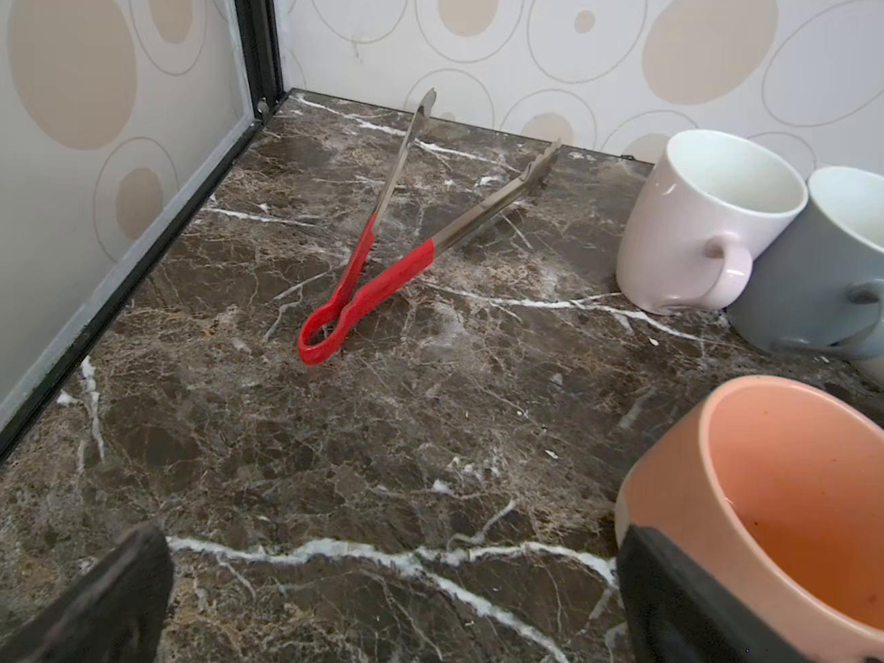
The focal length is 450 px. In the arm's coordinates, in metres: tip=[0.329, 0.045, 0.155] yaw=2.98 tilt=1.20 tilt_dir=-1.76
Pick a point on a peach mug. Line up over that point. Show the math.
Peach mug: pixel (777, 486)
Where the gripper would land: (371, 651)
Gap right in the image ~ 0.196 m
Gap up in the image ~ 0.056 m
Image right, in the arm's axes = (cos(yaw), sin(yaw)) = (cos(2.98), sin(2.98)) = (-0.987, 0.161)
Image up, in the arm's axes = (-sin(yaw), cos(yaw)) = (-0.161, -0.987)
Move = gap right * image right + gap up * image up = 0.196 * (-0.987, 0.161) + 0.056 * (-0.161, -0.987) = (-0.202, -0.024) m
Goal = tip + move = (0.329, 0.045) + (-0.202, -0.024) = (0.127, 0.021) m
Distance to move = sqrt((-0.202)**2 + (-0.024)**2) = 0.203 m
Lined up before moving (within 0.02 m)? 0.203 >= 0.02, so no
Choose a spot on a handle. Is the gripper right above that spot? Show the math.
Handle: pixel (412, 264)
Where the gripper would land: (371, 651)
Gap right in the image ~ 0.022 m
Gap up in the image ~ 0.203 m
Image right, in the arm's axes = (cos(yaw), sin(yaw)) = (cos(2.98), sin(2.98)) = (-0.987, 0.161)
Image up, in the arm's axes = (-sin(yaw), cos(yaw)) = (-0.161, -0.987)
Move = gap right * image right + gap up * image up = 0.022 * (-0.987, 0.161) + 0.203 * (-0.161, -0.987) = (-0.054, -0.197) m
Goal = tip + move = (0.329, 0.045) + (-0.054, -0.197) = (0.275, -0.152) m
Distance to move = sqrt((-0.054)**2 + (-0.197)**2) = 0.204 m
Lined up (within 0.02 m)? 0.204 >= 0.02, so no
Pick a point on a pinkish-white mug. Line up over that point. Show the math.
Pinkish-white mug: pixel (674, 258)
Where the gripper would land: (371, 651)
Gap right in the image ~ 0.185 m
Gap up in the image ~ 0.182 m
Image right, in the arm's axes = (cos(yaw), sin(yaw)) = (cos(2.98), sin(2.98)) = (-0.987, 0.161)
Image up, in the arm's axes = (-sin(yaw), cos(yaw)) = (-0.161, -0.987)
Move = gap right * image right + gap up * image up = 0.185 * (-0.987, 0.161) + 0.182 * (-0.161, -0.987) = (-0.212, -0.150) m
Goal = tip + move = (0.329, 0.045) + (-0.212, -0.150) = (0.117, -0.105) m
Distance to move = sqrt((-0.212)**2 + (-0.150)**2) = 0.260 m
Lined up before moving (within 0.02 m)? 0.260 >= 0.02, so no
